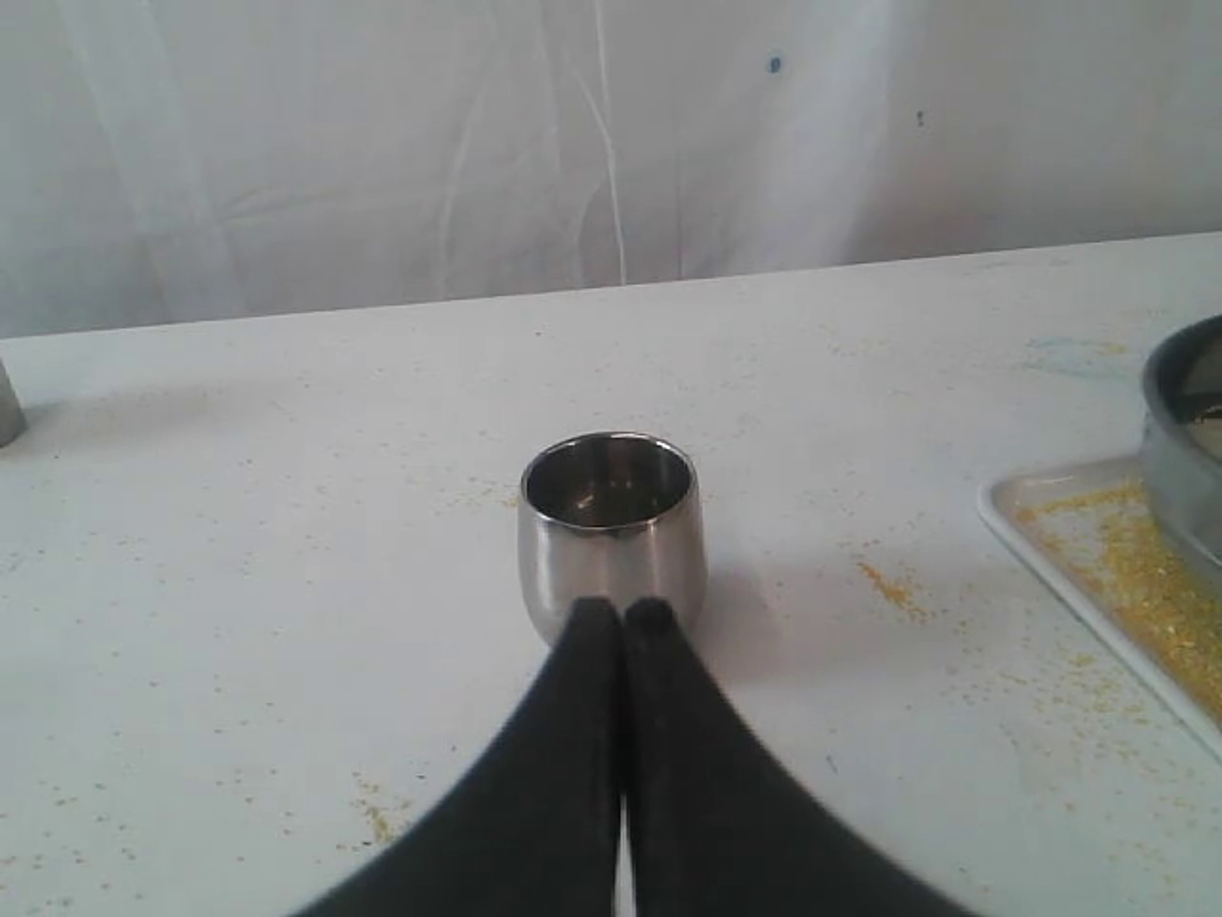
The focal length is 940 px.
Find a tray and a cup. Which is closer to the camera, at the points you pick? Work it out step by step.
Tray: pixel (1075, 524), depth ≈ 43.2 cm
Cup: pixel (608, 501), depth ≈ 38.6 cm
Comparison: 38.6 < 43.2
Answer: cup
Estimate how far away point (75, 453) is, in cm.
55.6
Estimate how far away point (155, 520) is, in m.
0.485
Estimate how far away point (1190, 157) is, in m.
0.756
